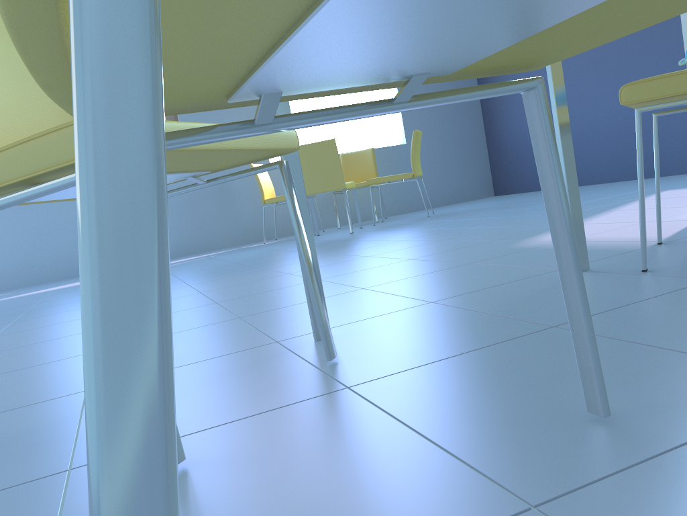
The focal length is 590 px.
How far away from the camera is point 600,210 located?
2.72 m

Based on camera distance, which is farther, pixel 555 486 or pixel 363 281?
pixel 363 281

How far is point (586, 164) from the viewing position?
525 cm

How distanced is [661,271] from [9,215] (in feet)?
16.6

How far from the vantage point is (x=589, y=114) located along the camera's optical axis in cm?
511

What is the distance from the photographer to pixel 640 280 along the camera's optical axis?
1147 mm

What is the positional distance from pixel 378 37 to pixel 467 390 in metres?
0.52

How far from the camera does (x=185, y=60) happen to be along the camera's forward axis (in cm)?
29

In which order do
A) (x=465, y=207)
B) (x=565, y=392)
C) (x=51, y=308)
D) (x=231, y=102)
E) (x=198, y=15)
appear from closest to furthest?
(x=198, y=15) → (x=231, y=102) → (x=565, y=392) → (x=51, y=308) → (x=465, y=207)

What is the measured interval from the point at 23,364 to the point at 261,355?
27.6 inches

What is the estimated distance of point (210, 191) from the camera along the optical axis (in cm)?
550

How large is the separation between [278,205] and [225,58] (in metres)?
5.13

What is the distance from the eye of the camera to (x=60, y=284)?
4445 millimetres

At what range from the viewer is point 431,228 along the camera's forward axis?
3442 millimetres

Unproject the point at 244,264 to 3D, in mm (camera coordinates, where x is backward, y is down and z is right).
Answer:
(-3264, 35, -543)

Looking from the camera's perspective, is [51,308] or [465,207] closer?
[51,308]

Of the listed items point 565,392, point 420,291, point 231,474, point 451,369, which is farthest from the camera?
point 420,291

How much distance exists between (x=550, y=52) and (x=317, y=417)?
1.56 feet

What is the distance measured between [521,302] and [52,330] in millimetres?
1529

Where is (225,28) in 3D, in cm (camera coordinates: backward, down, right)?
(-25, -10, -5)

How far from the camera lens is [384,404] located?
721 millimetres

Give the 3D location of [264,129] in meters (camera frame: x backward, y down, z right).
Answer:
(-0.42, -0.09, -0.06)

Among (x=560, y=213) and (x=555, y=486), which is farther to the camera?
(x=560, y=213)
